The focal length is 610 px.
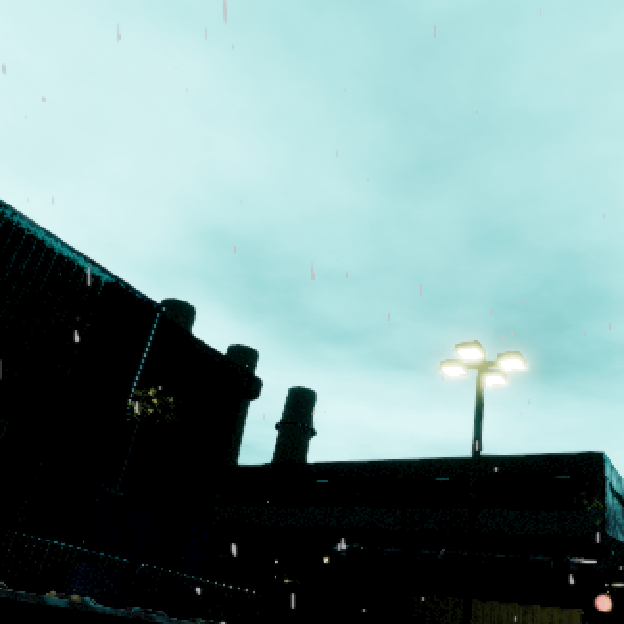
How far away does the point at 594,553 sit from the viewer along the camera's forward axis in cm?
2297

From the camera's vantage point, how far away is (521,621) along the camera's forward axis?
1929 cm

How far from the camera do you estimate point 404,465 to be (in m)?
30.0

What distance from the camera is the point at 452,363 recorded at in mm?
17612

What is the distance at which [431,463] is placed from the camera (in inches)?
1150

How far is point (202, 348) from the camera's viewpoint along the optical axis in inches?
846

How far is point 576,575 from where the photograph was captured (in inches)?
859
